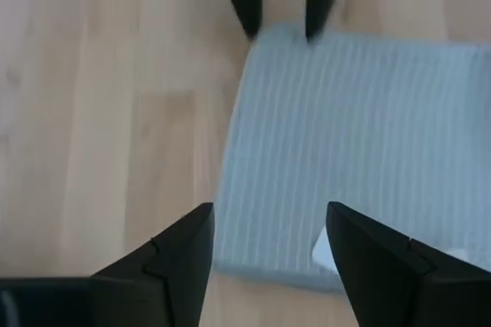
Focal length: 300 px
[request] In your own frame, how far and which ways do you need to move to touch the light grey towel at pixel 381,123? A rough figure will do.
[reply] 83mm right, 14mm up and 104mm forward
